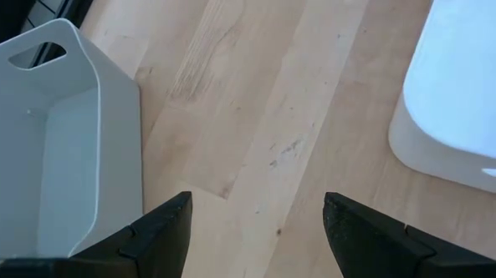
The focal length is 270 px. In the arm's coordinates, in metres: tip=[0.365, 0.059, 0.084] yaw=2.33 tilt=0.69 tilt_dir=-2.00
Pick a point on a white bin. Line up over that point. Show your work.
White bin: pixel (44, 159)
Spot straight below the gripper: (283, 213)
Error right in the picture ~ -0.257 m
Error up in the picture ~ 0.065 m
Picture right, in the arm's axes = (cos(yaw), sin(yaw)) = (cos(2.33), sin(2.33)) = (-0.688, 0.725)
Picture up, in the arm's axes = (-sin(yaw), cos(yaw)) = (-0.725, -0.688)
Move = error right * picture right + error up * picture up = -0.257 * (-0.688, 0.725) + 0.065 * (-0.725, -0.688) = (0.130, -0.231) m
New position = tip + move = (0.365, 0.059) + (0.130, -0.231) = (0.495, -0.172) m
Length of the move = sqrt(0.130**2 + (-0.231)**2) = 0.265 m
Lined up already (within 0.02 m)? 0.265 >= 0.02, so no
